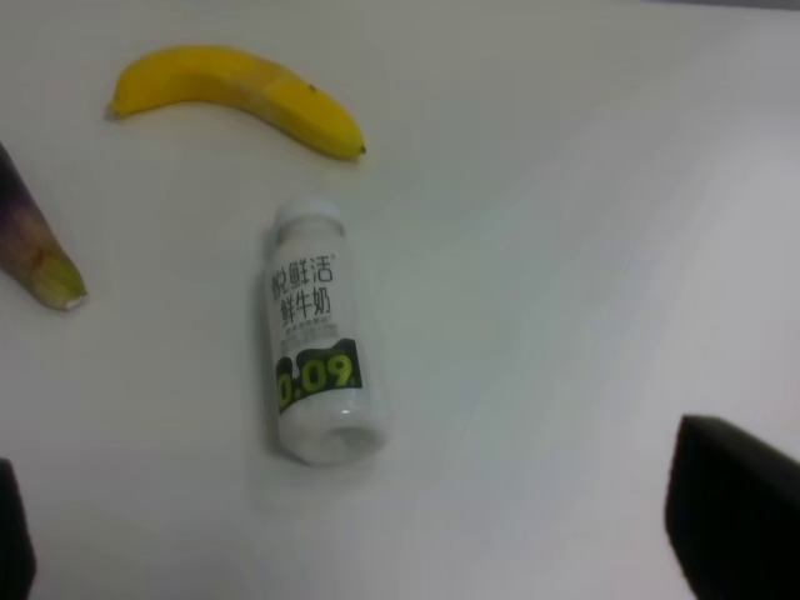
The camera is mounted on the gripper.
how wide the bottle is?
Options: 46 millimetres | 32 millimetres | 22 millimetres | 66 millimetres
46 millimetres
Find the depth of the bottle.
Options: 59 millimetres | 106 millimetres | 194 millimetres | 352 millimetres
352 millimetres
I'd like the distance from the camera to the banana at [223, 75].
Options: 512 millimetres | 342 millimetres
512 millimetres
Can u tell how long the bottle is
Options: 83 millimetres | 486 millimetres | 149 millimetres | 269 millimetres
149 millimetres
